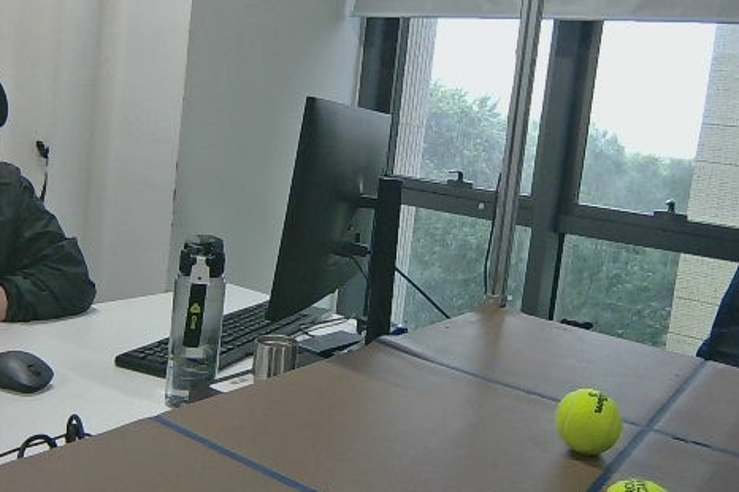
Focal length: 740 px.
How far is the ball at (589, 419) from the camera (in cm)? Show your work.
Physical size ≈ 6.5 cm
Opposite edges: (589, 389), (589, 454)
Apparent size = 454 - 389 = 65 px
Depth = focal length × physical size / apparent size = 740 × 6.5 / 65 = 74.0 cm
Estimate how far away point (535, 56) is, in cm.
135.2
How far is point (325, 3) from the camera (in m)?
2.854
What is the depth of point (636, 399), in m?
0.977
